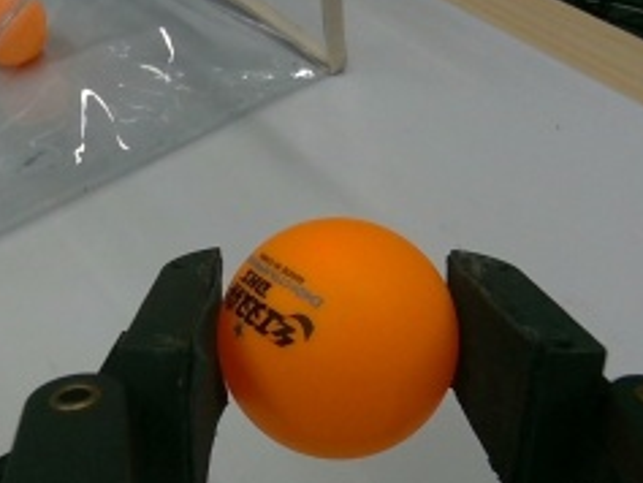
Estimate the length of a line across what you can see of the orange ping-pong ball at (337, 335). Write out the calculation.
True span ≈ 3.6 cm
Edges: (337, 218), (337, 457)
Span in pixels = 457 - 218 = 239 px
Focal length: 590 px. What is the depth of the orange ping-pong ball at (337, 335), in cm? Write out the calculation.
Distance = focal length · true span / span in pixels = 590 · 3.6 / 239 = 8.9 cm
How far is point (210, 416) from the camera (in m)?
0.084
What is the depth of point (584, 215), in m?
0.248
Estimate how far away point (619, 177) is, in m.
0.263
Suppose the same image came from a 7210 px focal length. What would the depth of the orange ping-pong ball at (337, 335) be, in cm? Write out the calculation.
Distance = focal length · true span / span in pixels = 7210 · 3.6 / 239 = 108.6 cm
